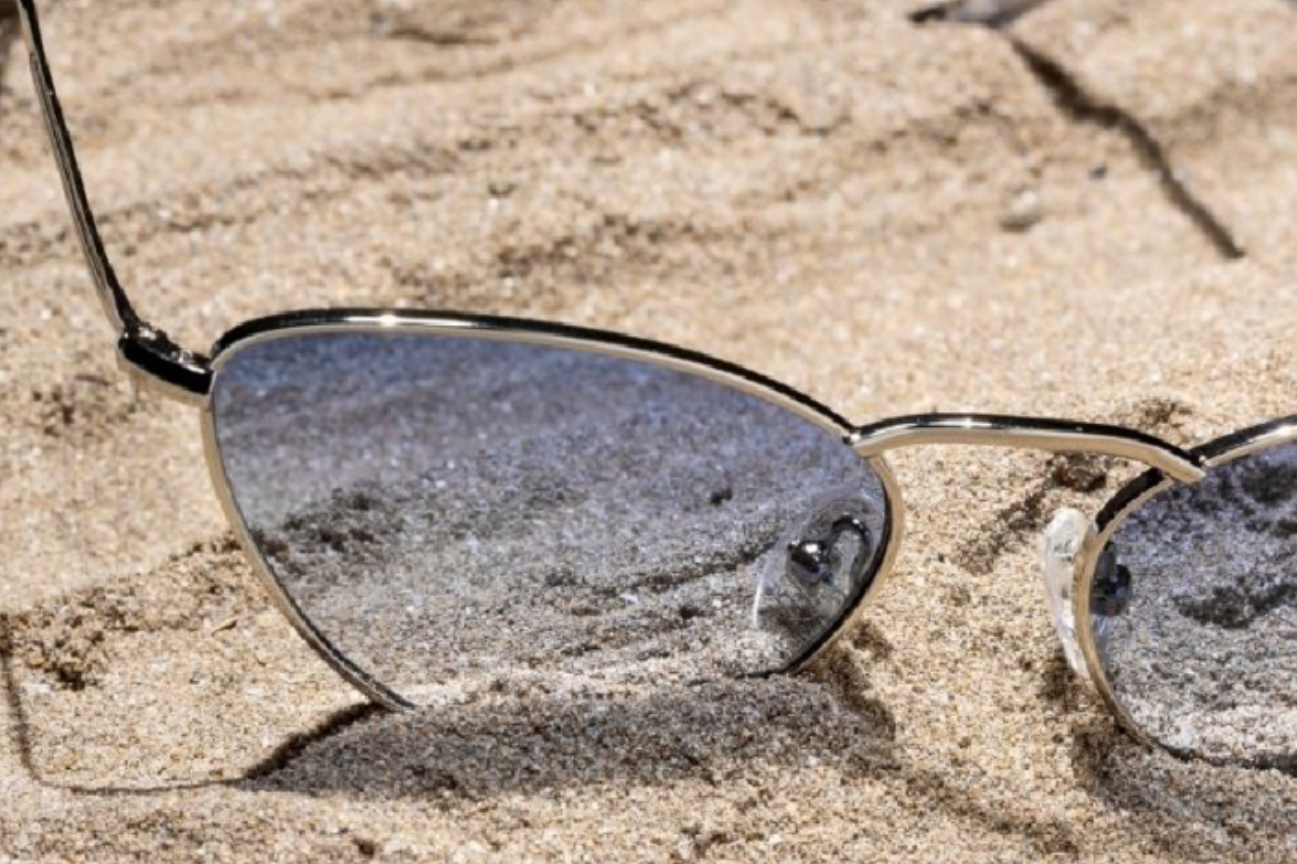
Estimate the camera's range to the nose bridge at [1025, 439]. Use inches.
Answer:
8.0 in
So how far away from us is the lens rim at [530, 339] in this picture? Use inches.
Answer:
8.0 in
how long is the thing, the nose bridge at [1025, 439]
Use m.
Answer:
0.027 m
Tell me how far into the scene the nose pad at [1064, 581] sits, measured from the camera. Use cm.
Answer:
21.1 cm
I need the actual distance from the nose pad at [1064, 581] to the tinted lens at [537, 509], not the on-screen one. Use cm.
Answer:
4.3 cm
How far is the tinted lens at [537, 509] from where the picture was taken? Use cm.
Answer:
21.4 cm
